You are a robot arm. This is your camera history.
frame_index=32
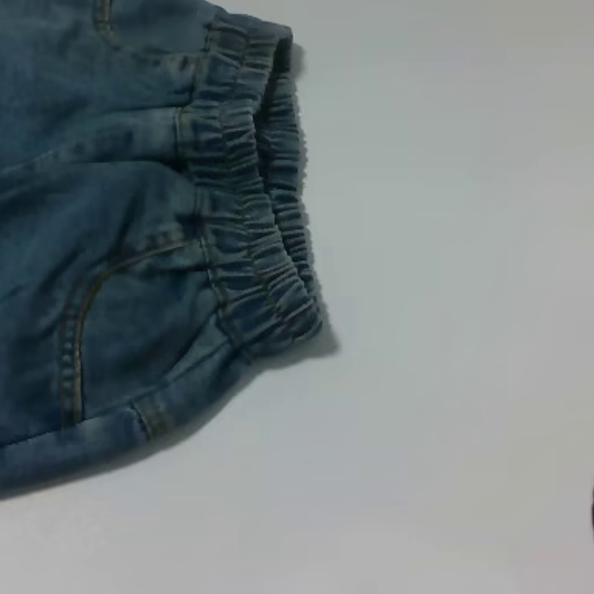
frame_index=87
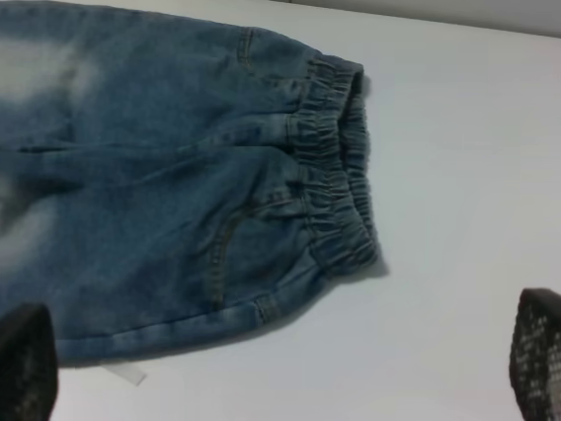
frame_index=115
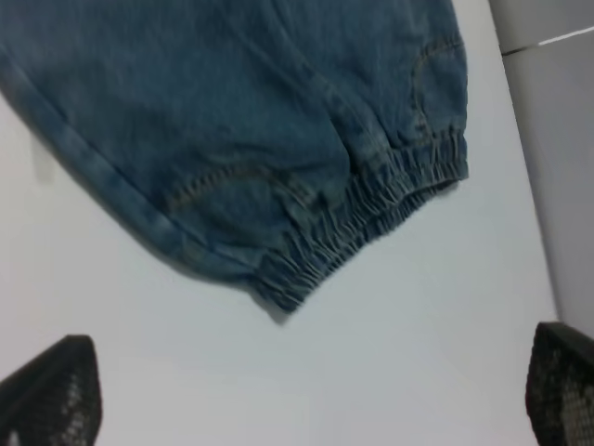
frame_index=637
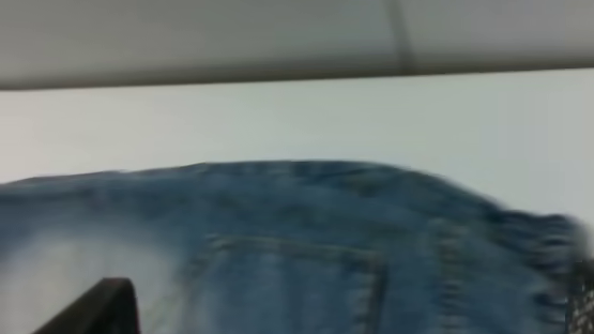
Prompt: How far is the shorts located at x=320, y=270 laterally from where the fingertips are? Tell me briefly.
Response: Maybe 0.9 centimetres to the left.

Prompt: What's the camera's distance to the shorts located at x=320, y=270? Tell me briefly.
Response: Around 36.9 centimetres.

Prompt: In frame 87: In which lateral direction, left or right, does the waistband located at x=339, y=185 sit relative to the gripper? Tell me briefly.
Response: My answer: right.

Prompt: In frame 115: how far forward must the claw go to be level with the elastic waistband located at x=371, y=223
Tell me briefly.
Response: Close to 31.6 centimetres.

